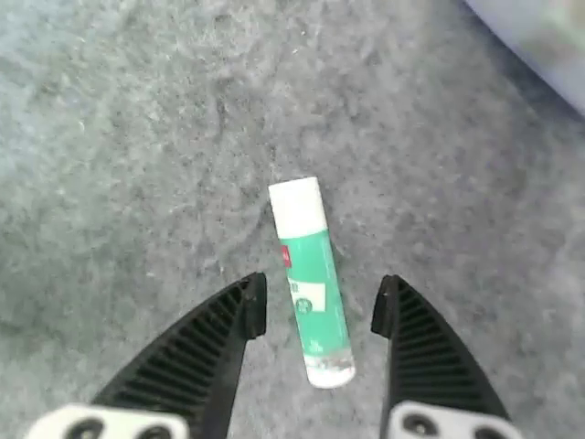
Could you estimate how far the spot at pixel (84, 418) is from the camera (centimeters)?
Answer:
7.0 centimeters.
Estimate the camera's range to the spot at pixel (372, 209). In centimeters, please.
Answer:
16.8 centimeters.
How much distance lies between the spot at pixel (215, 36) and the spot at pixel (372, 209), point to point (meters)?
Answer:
0.092 meters.
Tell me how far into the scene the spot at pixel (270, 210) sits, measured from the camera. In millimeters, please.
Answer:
167 millimeters.
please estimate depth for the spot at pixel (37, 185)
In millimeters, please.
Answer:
165 millimeters.
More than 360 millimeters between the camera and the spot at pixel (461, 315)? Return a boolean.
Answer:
False
